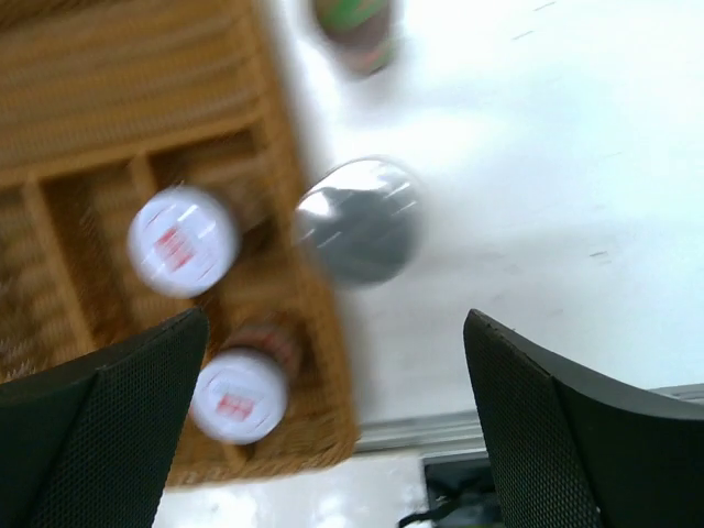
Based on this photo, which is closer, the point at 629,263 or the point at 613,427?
the point at 613,427

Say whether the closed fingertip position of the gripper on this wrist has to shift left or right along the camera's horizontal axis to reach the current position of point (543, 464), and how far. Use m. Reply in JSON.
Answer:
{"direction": "right", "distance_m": 0.046}

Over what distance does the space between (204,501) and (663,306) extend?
469 mm

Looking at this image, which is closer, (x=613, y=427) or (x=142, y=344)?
(x=613, y=427)

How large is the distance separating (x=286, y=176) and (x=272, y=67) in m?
0.08

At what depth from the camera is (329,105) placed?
1.066ft

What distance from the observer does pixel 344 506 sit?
1.410 ft

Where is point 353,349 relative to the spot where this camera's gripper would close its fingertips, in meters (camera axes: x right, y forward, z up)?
(0.007, 0.232, -0.053)

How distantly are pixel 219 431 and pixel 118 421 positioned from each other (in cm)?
21.5

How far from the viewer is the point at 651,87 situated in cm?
30.5

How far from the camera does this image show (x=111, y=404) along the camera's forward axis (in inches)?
3.60

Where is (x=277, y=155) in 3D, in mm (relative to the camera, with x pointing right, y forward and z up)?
(-48, 276, 74)

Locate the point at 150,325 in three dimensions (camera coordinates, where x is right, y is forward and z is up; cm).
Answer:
(-18.1, 38.3, -4.9)

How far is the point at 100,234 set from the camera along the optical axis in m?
0.36

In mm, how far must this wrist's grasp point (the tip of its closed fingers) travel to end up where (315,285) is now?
155

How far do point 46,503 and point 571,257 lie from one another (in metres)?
0.36

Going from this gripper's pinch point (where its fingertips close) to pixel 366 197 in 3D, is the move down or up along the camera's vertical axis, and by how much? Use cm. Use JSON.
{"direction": "up", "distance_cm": 4.9}

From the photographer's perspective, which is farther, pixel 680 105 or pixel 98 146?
pixel 98 146

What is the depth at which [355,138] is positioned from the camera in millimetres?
330

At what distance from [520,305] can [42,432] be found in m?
0.35

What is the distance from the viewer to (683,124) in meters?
0.31

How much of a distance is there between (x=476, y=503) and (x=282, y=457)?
0.662 ft

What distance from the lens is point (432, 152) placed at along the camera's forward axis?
0.33 m

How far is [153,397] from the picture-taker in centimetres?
11.1

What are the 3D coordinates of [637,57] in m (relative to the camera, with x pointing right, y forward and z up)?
(0.201, 0.300, 0.150)

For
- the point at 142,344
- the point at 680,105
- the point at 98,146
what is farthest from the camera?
the point at 98,146

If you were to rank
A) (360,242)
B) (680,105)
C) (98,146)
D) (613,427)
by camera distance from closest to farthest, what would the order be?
(613,427) < (360,242) < (680,105) < (98,146)
